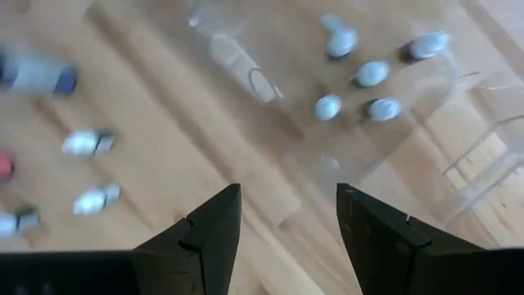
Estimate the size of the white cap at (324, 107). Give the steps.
True size ≈ 2.0 cm
Endpoints: (315, 107), (341, 107)
Size in the image = 341 - 315 = 26 px
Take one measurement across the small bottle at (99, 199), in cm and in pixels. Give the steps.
True size ≈ 4.4 cm
Endpoints: (74, 206), (120, 194)
Size in the image = √((120 - 74)² + (206 - 194)²) = 48 px
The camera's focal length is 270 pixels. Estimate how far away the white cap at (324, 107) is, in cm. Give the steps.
Depth = focal length × true size / size in the image = 270 × 2.0 / 26 = 20.8 cm
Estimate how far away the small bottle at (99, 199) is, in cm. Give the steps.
Depth = focal length × true size / size in the image = 270 × 4.4 / 48 = 24.8 cm
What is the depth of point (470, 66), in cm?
23.3
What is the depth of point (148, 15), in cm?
25.0
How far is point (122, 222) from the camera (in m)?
0.28
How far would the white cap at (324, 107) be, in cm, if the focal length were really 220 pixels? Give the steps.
Depth = focal length × true size / size in the image = 220 × 2.0 / 26 = 16.9 cm
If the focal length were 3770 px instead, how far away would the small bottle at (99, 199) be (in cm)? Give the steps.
Depth = focal length × true size / size in the image = 3770 × 4.4 / 48 = 345.6 cm
